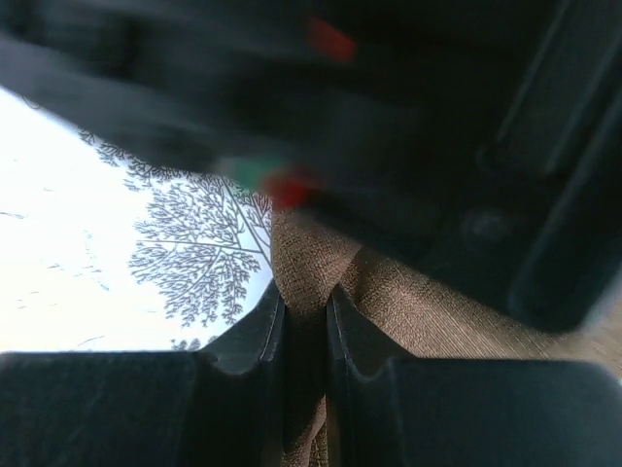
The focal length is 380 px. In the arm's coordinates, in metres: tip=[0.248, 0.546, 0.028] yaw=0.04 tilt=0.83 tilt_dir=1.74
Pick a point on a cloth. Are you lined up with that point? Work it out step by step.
Cloth: pixel (429, 318)
Going straight down, the gripper lands at: (307, 286)
Gap right in the picture ≈ 0.048 m
Gap up in the picture ≈ -0.013 m
Picture right, in the arm's axes = (cos(yaw), sin(yaw)) = (cos(0.04), sin(0.04)) = (0.999, 0.040)
Picture up, in the arm's axes = (-sin(yaw), cos(yaw)) = (-0.040, 0.999)
Move = gap right · picture right + gap up · picture up = 0.048 · (0.999, 0.040) + (-0.013) · (-0.040, 0.999) = (0.048, -0.011) m
New position = tip + move = (0.248, 0.546) + (0.048, -0.011) = (0.296, 0.535) m
Length of the move = √(0.048² + (-0.011)²) = 0.049 m
Lined up (within 0.02 m)? 0.049 ≥ 0.02, so no
